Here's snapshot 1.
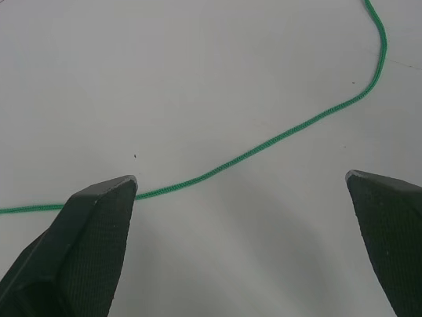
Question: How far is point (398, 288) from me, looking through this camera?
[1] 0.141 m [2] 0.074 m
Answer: 2

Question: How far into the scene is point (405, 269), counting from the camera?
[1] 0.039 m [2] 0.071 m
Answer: 2

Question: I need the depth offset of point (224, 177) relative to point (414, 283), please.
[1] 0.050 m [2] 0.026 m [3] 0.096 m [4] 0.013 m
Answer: 3

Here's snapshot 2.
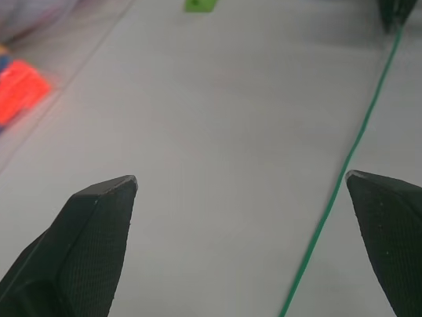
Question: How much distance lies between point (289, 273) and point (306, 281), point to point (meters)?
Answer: 0.012 m

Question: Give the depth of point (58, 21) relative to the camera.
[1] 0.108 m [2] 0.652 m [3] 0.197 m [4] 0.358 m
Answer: 4

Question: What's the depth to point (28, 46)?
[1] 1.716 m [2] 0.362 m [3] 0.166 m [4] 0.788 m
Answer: 2

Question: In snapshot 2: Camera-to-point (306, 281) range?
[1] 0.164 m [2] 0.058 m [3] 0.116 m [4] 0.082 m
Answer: 1

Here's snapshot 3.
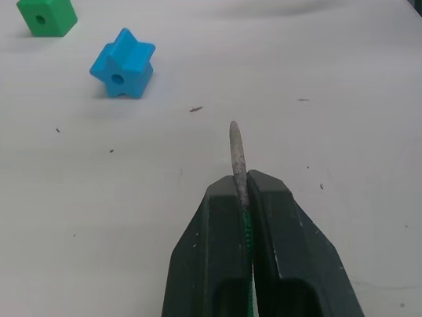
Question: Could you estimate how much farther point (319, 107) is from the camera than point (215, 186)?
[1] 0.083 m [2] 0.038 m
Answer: 1

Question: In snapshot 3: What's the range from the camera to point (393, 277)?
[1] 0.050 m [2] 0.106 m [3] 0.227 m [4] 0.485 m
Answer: 2

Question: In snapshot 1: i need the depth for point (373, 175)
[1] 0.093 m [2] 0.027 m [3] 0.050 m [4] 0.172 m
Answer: 1

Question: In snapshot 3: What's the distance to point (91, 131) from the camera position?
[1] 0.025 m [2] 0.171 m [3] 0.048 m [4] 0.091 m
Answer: 2

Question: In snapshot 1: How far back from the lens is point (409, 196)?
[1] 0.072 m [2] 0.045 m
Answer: 1

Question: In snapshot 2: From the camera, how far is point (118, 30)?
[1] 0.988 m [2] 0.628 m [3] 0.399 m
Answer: 3

